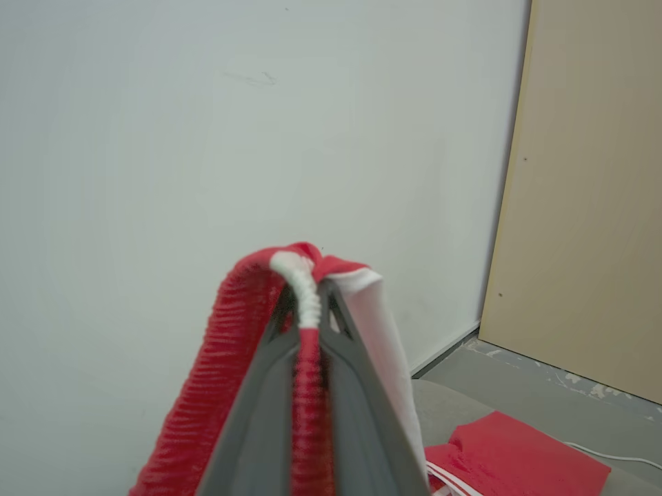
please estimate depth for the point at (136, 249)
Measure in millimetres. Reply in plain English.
The point at (136, 249) has a depth from the camera of 410 mm.
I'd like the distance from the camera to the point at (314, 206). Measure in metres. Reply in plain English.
The camera is separated from the point at (314, 206) by 0.611 m.
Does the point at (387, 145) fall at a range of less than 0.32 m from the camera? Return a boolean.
false
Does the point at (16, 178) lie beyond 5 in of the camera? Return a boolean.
true
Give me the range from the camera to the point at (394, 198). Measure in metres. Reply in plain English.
The camera sees the point at (394, 198) at a depth of 0.776 m.
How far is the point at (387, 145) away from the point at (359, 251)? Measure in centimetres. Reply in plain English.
The direct distance between the point at (387, 145) and the point at (359, 251) works out to 23.1 cm.
